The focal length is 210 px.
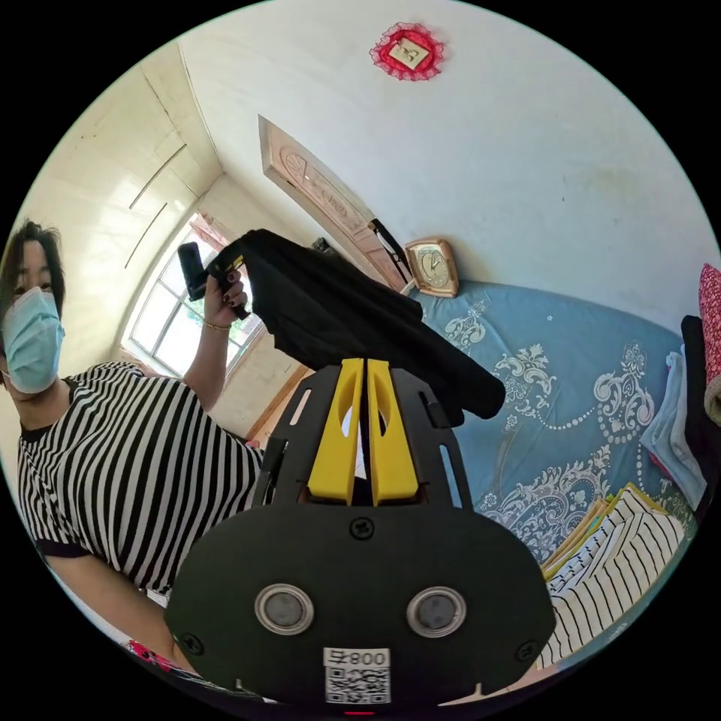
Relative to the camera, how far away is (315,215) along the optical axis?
6.343ft

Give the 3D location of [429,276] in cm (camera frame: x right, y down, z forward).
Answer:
(44.3, -60.1, 128.8)

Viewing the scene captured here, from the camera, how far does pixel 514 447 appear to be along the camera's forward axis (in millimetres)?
548

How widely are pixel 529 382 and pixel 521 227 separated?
609mm

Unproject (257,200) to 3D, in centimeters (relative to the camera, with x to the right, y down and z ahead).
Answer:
(-157.3, -246.1, 230.0)

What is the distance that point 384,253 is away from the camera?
1.88 meters

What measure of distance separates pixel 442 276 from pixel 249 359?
367.1 cm

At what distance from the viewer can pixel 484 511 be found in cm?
49.4

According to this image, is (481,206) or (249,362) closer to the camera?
(481,206)

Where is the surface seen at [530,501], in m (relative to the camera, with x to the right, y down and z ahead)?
(0.486, 0.389, 0.414)

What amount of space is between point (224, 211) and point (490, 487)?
13.141ft

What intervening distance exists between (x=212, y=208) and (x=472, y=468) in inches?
158.57

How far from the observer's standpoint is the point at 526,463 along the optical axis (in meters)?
0.49

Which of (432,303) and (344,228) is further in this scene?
(344,228)

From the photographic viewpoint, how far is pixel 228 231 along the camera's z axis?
2.35 meters

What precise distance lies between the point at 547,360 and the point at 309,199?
97.51 inches

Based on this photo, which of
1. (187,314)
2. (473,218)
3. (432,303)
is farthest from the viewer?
(187,314)

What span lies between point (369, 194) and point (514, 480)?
5.429 ft

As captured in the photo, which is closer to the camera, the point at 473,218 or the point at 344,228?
the point at 473,218

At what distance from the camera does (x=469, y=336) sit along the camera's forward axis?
3.100ft

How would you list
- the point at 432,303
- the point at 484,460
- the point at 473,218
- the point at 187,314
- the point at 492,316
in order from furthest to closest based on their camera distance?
the point at 187,314 > the point at 432,303 > the point at 492,316 > the point at 473,218 > the point at 484,460

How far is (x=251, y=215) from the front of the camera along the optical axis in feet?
7.85

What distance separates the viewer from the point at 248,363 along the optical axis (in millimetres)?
3691
